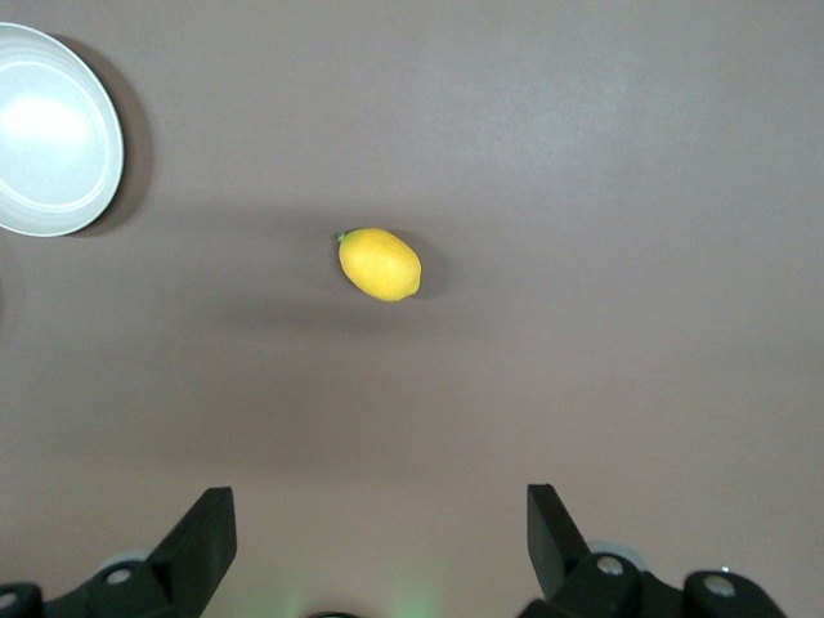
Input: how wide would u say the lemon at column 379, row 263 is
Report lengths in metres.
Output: approximately 0.078 metres
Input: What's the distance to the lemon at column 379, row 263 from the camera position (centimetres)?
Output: approximately 47.9 centimetres
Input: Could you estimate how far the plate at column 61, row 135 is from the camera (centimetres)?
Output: approximately 51.3 centimetres
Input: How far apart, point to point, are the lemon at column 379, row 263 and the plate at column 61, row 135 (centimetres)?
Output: approximately 36.2 centimetres
